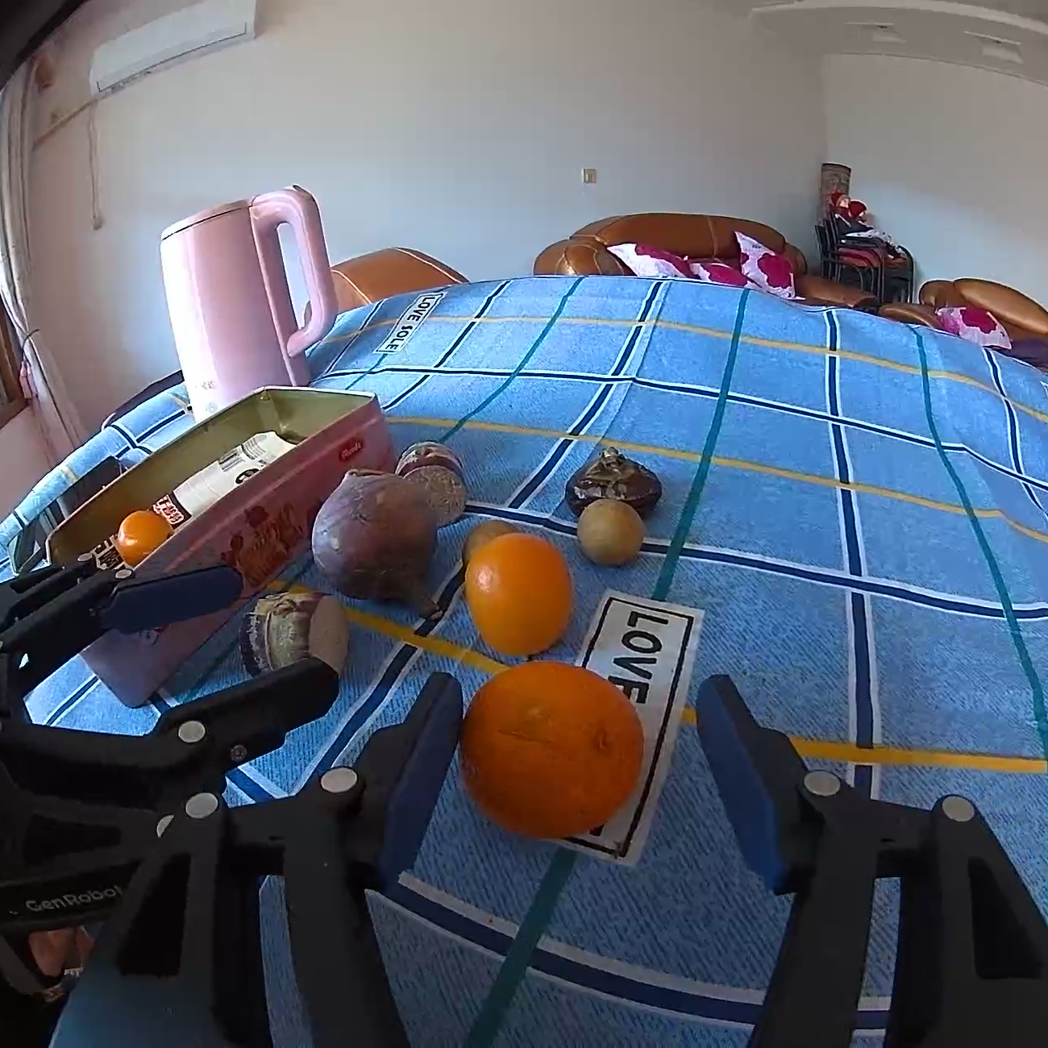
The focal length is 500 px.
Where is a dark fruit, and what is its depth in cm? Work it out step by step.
Pixel: (612, 483)
Edges: (567, 482), (660, 481)
Apparent size = sqrt((660 - 567)^2 + (482 - 481)^2) = 93 px
Physical size: about 4.1 cm
Depth = focal length * physical size / apparent size = 500 * 4.1 / 93 = 22.0 cm
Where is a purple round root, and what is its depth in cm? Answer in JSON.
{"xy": [374, 544], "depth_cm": 16.0}
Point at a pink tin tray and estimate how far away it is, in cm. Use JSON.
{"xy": [264, 525], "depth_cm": 18.9}
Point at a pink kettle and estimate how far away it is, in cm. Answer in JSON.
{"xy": [241, 306], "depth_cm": 33.1}
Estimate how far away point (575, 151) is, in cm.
201.5
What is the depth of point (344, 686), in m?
0.154
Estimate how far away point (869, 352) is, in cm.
31.1
